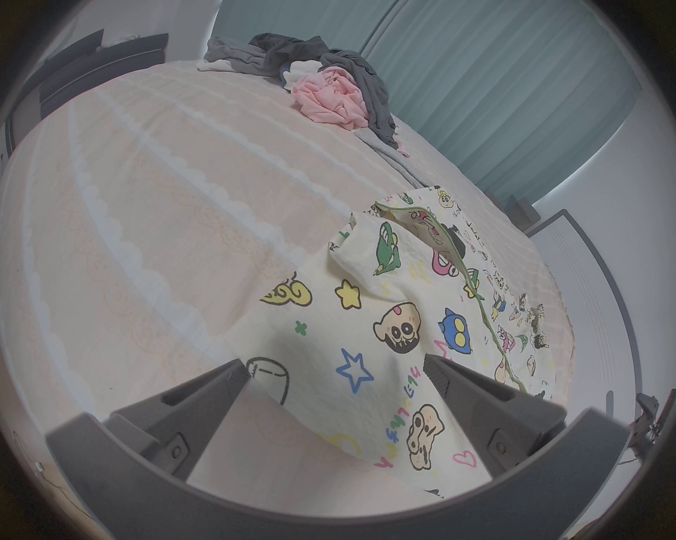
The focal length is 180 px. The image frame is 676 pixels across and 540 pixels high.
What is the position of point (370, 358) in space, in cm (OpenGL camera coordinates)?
(2.2, -5.8, -11.1)

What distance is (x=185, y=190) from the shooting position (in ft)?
0.35

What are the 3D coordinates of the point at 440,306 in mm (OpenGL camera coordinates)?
(101, -35, -162)

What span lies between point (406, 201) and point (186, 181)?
0.834ft

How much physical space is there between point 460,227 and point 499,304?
0.537 ft

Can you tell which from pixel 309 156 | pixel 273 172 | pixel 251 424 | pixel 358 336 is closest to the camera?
pixel 251 424

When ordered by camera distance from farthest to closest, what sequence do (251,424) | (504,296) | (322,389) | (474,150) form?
(474,150) → (504,296) → (322,389) → (251,424)

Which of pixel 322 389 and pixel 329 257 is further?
pixel 329 257

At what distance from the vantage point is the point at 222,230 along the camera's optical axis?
109 mm

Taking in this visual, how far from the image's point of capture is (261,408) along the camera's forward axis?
0.231ft

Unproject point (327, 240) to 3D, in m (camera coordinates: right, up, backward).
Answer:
(-0.008, 0.023, -0.144)

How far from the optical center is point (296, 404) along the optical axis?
0.08 metres

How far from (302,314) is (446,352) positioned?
5.21 inches

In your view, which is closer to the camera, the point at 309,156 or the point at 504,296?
the point at 309,156

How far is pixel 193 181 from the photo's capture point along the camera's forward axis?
0.11 metres

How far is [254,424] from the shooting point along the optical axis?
0.07 metres

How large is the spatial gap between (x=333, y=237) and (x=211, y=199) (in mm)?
99

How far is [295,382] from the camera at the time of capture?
84mm

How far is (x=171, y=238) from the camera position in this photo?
0.09 metres

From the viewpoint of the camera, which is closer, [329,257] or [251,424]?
[251,424]

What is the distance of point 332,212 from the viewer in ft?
0.54

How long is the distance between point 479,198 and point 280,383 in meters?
1.05
